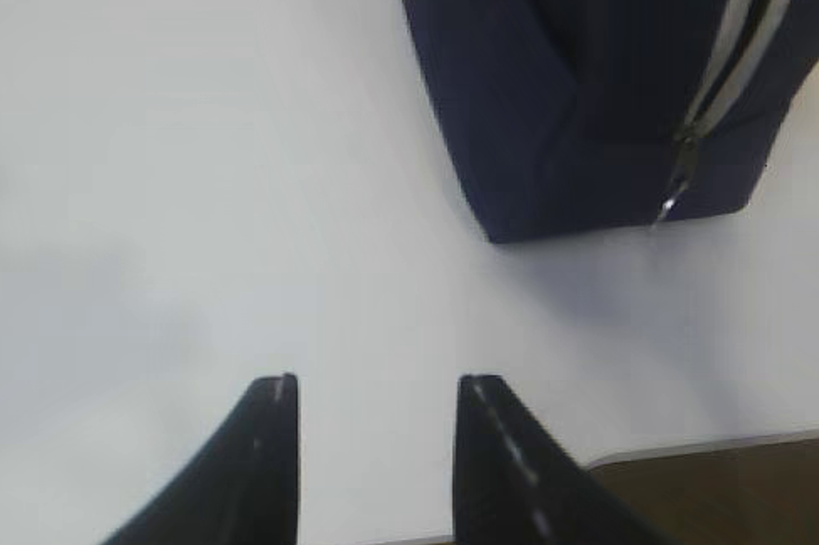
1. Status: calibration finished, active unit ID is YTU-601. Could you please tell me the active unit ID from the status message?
The active unit ID is YTU-601.
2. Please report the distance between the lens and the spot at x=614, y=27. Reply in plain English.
It's roughly 12 inches from the lens.
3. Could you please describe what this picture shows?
A dark navy fabric item with a zipper lies on a white surface, with two black gripper fingers pointing in from the bottom edge.
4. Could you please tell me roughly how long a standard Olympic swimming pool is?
A standard Olympic swimming pool is 50 metres long.
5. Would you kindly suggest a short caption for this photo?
Dark zippered item on a white table
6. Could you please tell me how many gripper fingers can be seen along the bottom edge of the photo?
Two gripper fingers
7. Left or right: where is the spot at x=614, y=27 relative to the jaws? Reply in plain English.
I'd say right.
